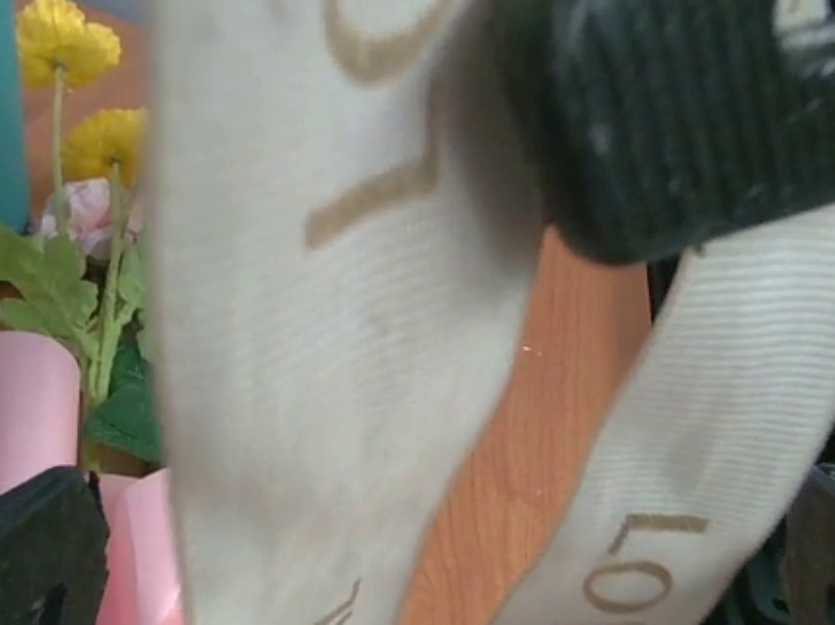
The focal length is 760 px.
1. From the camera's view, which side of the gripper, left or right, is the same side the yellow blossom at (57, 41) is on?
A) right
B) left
B
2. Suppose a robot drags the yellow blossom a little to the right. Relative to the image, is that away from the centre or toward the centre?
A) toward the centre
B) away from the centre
A
